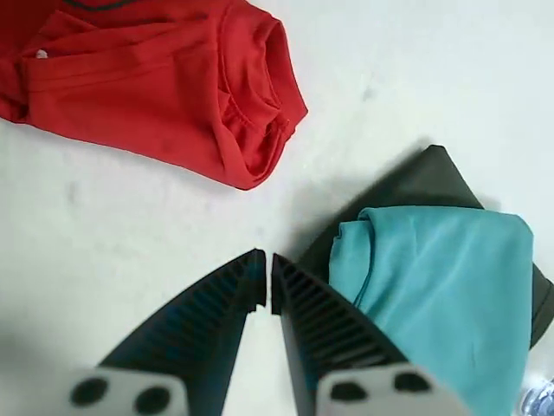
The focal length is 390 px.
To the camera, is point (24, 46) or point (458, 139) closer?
point (24, 46)

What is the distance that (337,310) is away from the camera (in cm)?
10.3

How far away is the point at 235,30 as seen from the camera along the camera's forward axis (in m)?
0.224

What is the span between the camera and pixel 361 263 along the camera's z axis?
23.2cm

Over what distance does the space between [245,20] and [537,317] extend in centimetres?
29.1

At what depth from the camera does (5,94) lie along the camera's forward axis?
22.4 cm

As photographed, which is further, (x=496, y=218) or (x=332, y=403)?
(x=496, y=218)

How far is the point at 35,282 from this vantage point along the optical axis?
24.7 centimetres

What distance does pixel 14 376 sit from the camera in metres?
0.251

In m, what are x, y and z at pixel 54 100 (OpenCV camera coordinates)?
(-0.129, -0.060, 0.218)

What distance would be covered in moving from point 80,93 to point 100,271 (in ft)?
0.363

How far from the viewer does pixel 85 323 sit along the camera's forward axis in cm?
25.5

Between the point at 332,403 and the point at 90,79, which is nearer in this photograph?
the point at 332,403

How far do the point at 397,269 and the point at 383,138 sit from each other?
0.315 feet

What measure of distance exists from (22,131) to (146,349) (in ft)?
0.689

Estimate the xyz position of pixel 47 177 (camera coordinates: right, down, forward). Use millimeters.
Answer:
(-146, -19, 241)

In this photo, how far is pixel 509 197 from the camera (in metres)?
0.301
